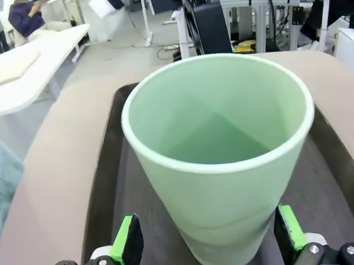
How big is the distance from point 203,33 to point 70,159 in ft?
0.813

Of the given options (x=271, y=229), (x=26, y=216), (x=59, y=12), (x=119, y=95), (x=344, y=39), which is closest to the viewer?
(x=271, y=229)

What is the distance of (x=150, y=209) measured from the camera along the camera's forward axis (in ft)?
0.852

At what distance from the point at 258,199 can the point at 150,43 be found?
3.050m

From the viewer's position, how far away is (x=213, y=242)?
124 mm

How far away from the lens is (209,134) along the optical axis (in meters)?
0.151

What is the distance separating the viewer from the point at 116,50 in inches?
117.10

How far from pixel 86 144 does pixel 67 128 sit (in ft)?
0.228

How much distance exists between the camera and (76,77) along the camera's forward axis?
2.599 metres

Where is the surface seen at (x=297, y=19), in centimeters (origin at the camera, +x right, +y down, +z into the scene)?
(89.8, -86.4, 161.8)

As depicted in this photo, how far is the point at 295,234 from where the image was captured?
0.099 m

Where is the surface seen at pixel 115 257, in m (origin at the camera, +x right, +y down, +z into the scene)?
(-0.029, 0.057, 0.104)

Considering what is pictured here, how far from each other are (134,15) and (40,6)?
1.788 meters

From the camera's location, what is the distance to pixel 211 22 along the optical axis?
0.803 ft

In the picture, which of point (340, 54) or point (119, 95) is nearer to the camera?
point (119, 95)

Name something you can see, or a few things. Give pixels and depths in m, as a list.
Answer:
- tumbler [217,153]: 0.160 m

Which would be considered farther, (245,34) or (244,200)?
(245,34)

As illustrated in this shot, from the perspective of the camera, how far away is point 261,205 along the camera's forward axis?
3.80 inches
